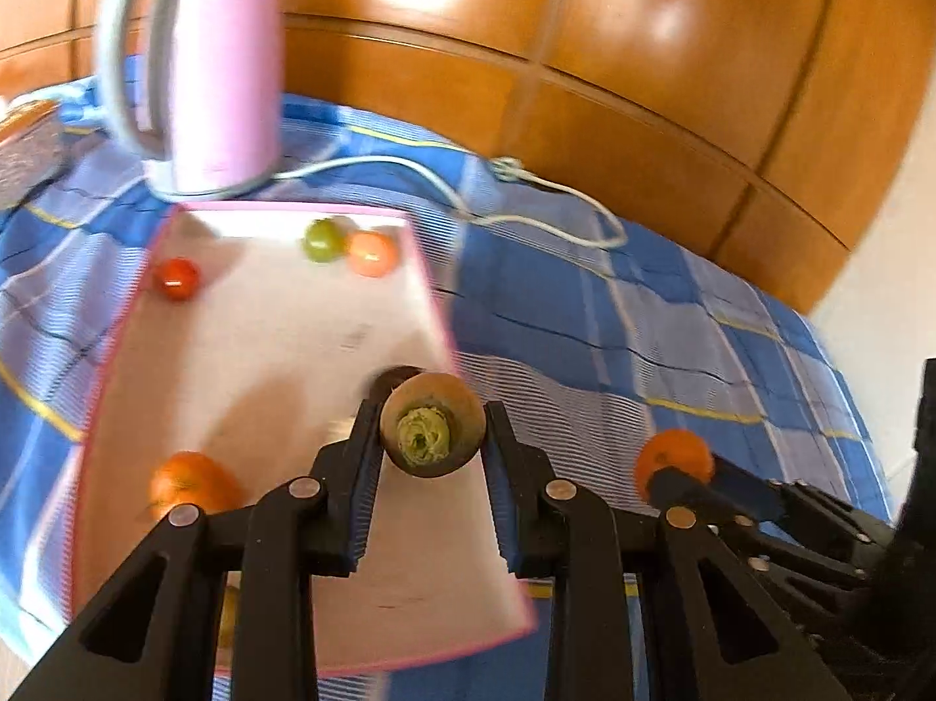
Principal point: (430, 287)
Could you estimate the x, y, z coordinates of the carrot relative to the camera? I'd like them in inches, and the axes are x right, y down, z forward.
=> (0.0, 1.3, 4.1)
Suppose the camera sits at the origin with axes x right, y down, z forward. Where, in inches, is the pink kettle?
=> (-7.0, -7.5, 9.5)
